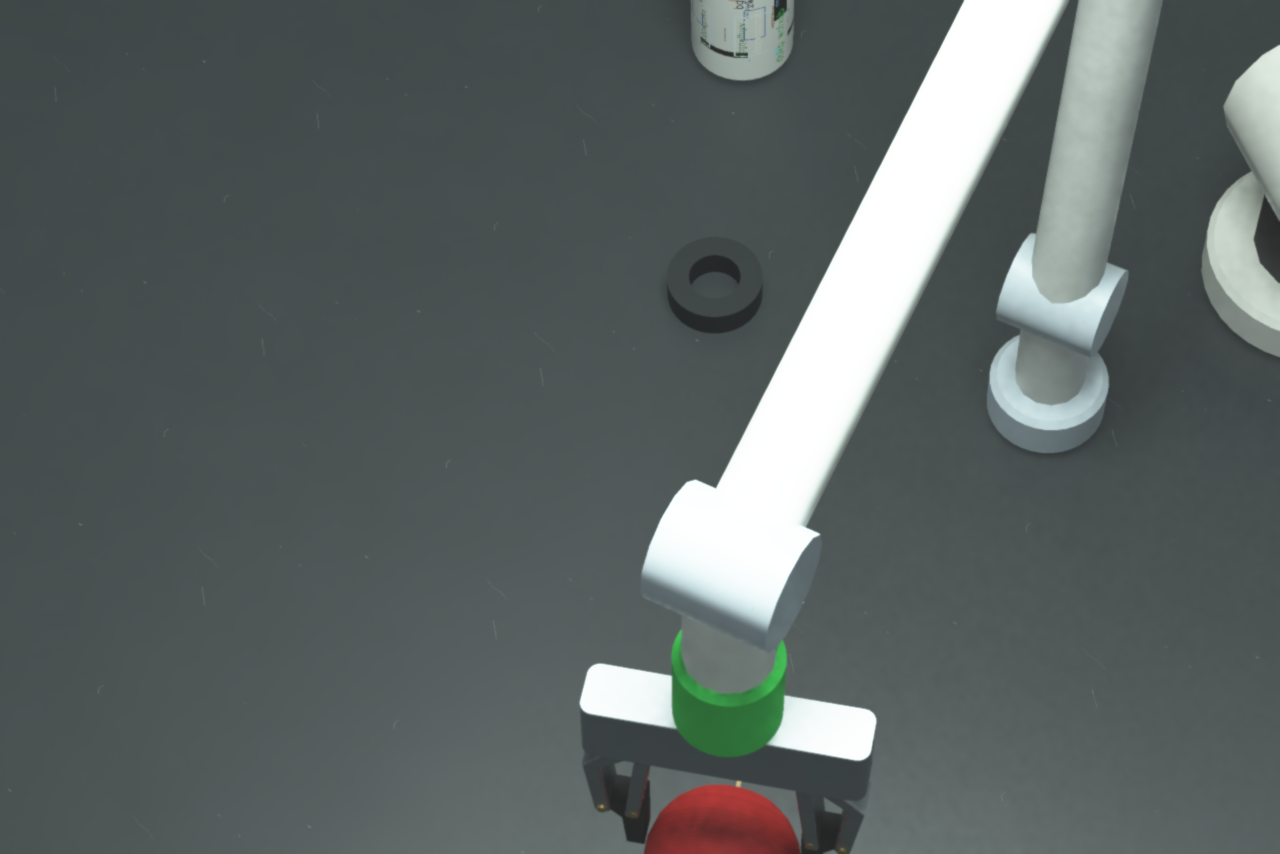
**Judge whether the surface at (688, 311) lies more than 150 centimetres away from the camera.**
Yes.

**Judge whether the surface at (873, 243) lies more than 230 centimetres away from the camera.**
No.

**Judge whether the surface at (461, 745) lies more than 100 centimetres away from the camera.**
Yes.

